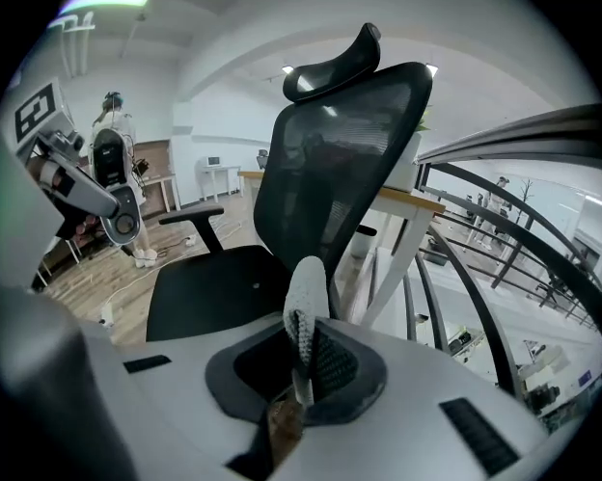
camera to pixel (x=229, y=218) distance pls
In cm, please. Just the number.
213.7
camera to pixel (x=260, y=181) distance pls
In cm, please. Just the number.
59.5
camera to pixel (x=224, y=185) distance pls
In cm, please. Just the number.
340.0
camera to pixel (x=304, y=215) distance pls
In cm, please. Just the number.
33.3
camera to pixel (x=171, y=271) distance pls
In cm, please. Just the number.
42.4
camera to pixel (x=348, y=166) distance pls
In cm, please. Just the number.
23.5
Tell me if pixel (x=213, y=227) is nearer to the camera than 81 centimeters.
no
